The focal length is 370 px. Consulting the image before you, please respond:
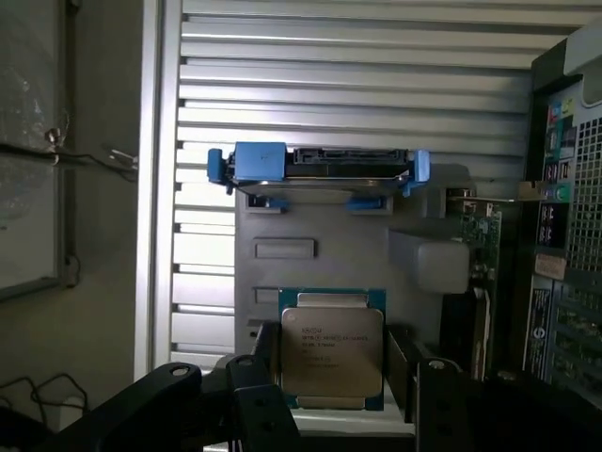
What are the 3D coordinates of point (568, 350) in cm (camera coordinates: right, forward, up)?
(22.6, 30.8, -10.1)

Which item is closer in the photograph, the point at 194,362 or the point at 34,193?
the point at 194,362

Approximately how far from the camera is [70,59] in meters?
1.16

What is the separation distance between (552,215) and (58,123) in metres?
1.23

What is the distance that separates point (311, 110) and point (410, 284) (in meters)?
0.19

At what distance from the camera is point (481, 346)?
274mm

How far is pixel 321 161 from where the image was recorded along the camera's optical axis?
19.8cm

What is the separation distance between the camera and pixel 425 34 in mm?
342

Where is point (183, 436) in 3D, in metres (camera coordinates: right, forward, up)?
(-0.031, 0.099, -0.055)

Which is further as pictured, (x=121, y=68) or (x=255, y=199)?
(x=121, y=68)

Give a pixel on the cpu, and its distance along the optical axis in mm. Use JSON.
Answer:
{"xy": [331, 350], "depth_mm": 146}

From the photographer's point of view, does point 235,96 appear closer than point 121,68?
Yes

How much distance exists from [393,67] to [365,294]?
10.56 inches

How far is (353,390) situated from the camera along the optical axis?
145mm

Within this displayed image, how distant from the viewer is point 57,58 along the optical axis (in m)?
1.08

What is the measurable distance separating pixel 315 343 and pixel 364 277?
0.681 feet

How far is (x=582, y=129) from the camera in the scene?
0.28 meters

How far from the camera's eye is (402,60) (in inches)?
13.57
